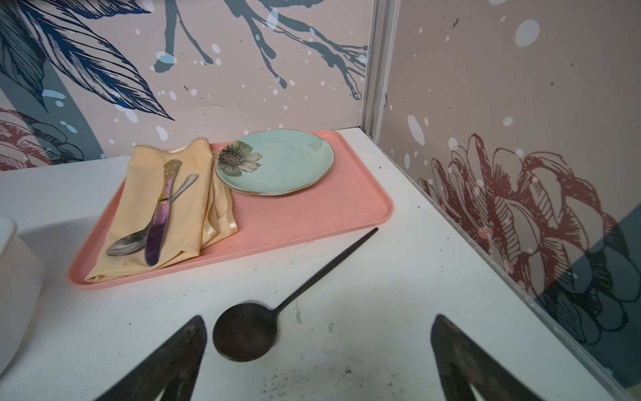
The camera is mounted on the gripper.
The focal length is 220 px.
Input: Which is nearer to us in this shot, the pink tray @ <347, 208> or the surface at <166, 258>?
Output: the surface at <166, 258>
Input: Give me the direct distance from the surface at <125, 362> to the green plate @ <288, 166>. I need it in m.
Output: about 0.289 meters
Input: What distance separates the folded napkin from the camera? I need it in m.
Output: about 0.279 meters
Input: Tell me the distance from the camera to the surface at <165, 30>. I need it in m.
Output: about 0.383 meters
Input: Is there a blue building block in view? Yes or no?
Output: no
